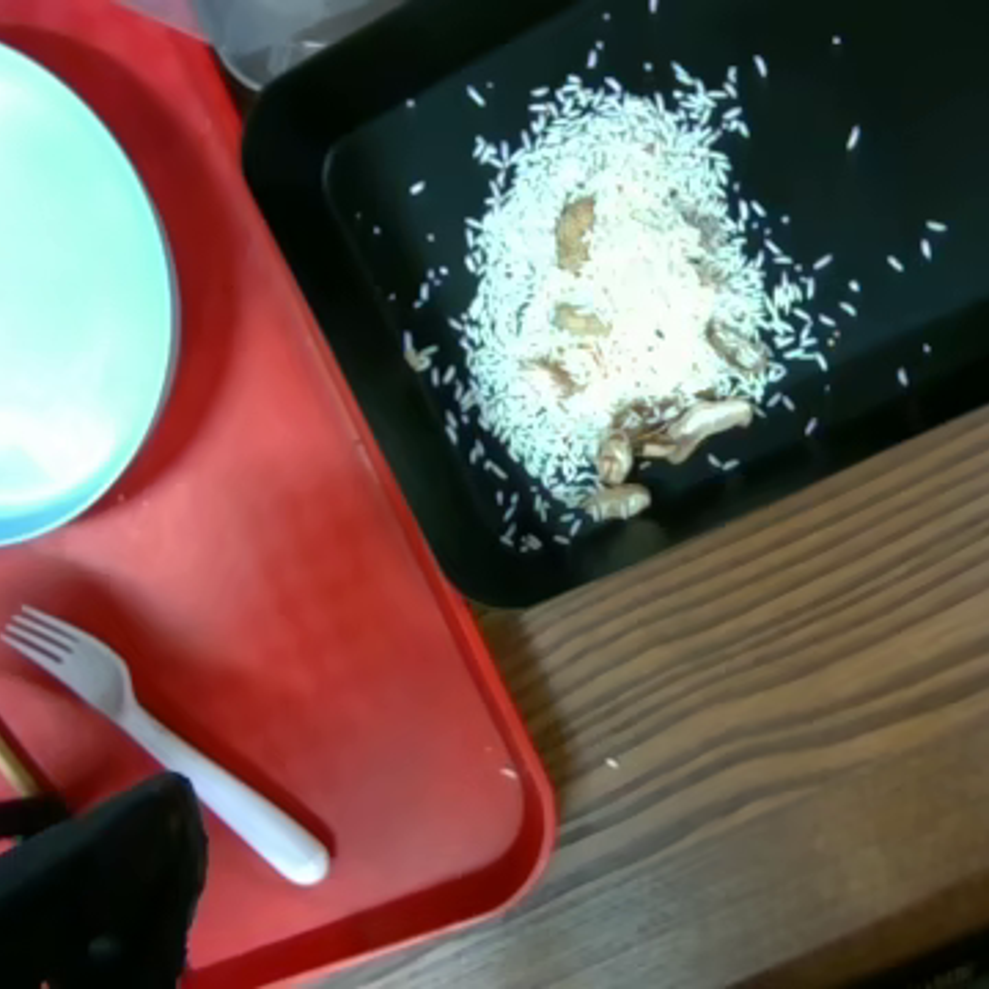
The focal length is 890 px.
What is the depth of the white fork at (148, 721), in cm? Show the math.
Actual span ≈ 16.1 cm
Endpoints: (20, 613), (325, 869)
Apparent span = √((325 − 20)² + (869 − 613)²) = 398 px
Depth = focal length × actual span ÷ apparent span = 890 × 16.1 ÷ 398 = 36.0 cm
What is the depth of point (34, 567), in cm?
35.6
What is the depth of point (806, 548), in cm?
32.4
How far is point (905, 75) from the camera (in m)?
0.29
